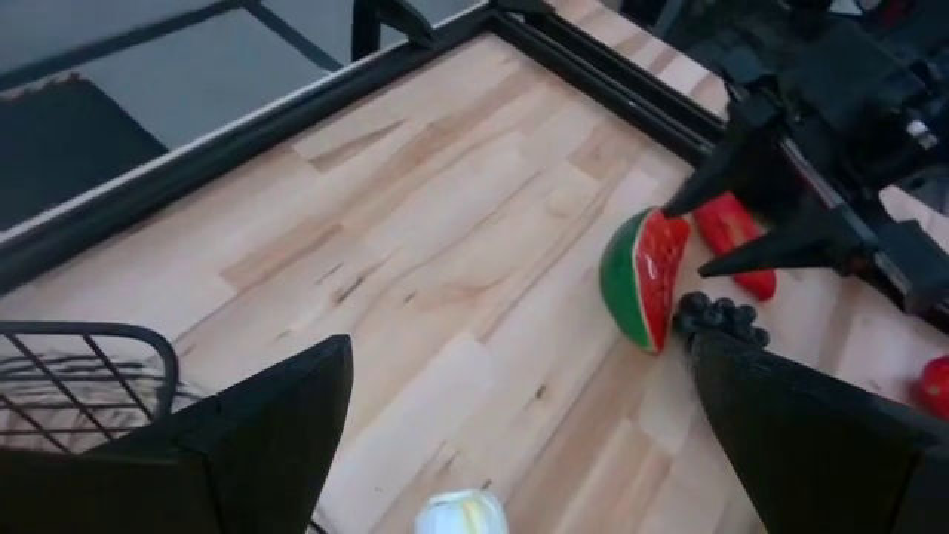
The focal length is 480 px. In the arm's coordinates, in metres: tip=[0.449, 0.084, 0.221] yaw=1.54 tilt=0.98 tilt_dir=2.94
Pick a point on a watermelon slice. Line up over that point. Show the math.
Watermelon slice: at (641, 260)
Going straight down, the gripper lands at: (409, 510)
Gap right in the image ≈ 0.165 m
Gap up in the image ≈ 0.178 m
Image right, in the arm's axes = (cos(yaw), sin(yaw)) = (cos(1.54), sin(1.54)) = (0.031, 1.000)
Image up, in the arm's axes = (-sin(yaw), cos(yaw)) = (-1.000, 0.031)
Move = gap right × image right + gap up × image up = 0.165 × (0.031, 1.000) + 0.178 × (-1.000, 0.031) = (-0.173, 0.171) m
New position = tip + move = (0.449, 0.084) + (-0.173, 0.171) = (0.276, 0.255) m
Length of the move = √((-0.173)² + 0.171²) = 0.243 m
Lined up to begin with (within 0.02 m)? 0.243 ≥ 0.02, so no
